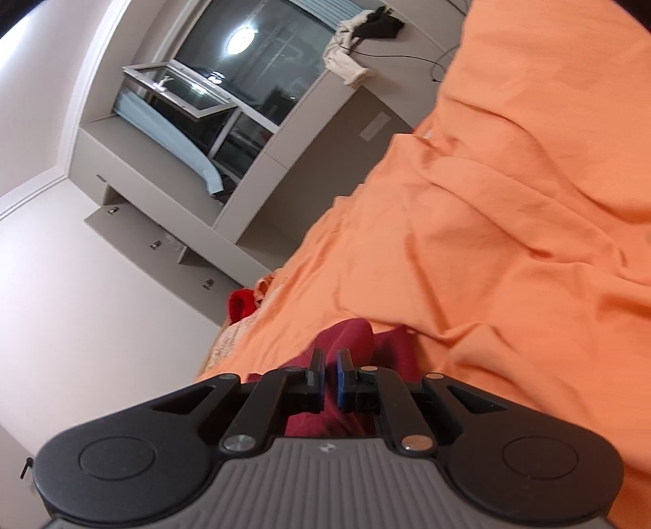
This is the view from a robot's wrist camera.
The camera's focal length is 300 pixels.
When the spot at [361, 98] and the spot at [163, 279] are compared by camera distance, the farther is the spot at [163, 279].
From the lens, the spot at [182, 90] is about 1.6 metres away.
Seen from the camera, the spot at [247, 221] lies at a depth of 1.9 metres.
A string stretched from the spot at [360, 164] to the spot at [124, 150] would measure 1.8 metres.
Of the pair the spot at [549, 84] and the spot at [360, 164], the one farther out is the spot at [360, 164].
From the lens, the spot at [124, 150] is about 1.7 metres away.
Going straight from the spot at [163, 279] to the spot at [361, 98] covers 1.9 metres.
